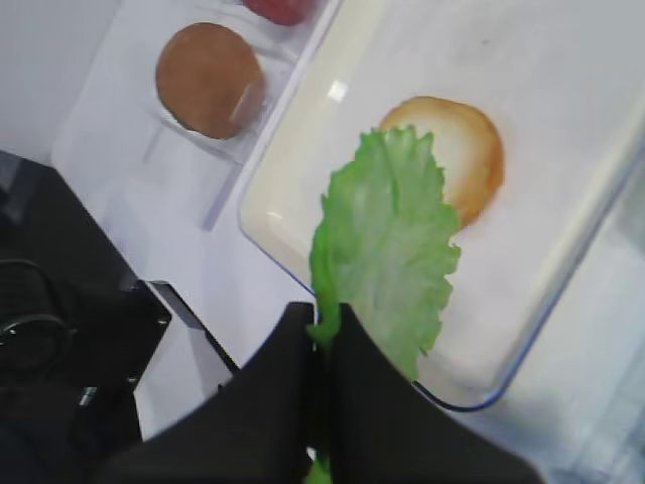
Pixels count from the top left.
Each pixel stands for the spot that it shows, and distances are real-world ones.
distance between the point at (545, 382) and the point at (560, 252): 0.068 m
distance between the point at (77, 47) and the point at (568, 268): 0.769 m
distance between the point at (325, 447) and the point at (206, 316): 0.351 m
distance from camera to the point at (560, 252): 0.264 m
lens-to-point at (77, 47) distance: 0.758 m
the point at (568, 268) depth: 0.261 m
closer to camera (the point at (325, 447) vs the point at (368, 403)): the point at (368, 403)
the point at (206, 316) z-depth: 0.444 m
